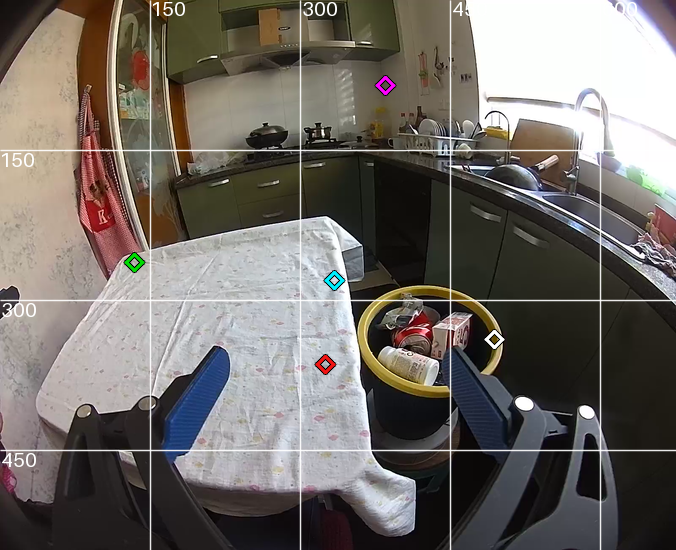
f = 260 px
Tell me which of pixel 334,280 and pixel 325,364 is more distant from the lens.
Pixel 334,280 lies farther out.

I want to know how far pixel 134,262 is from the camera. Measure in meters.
It's 0.553 metres away.

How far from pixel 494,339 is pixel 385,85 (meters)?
I'd say 2.259 metres.

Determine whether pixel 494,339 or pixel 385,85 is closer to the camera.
Pixel 494,339 is closer to the camera.

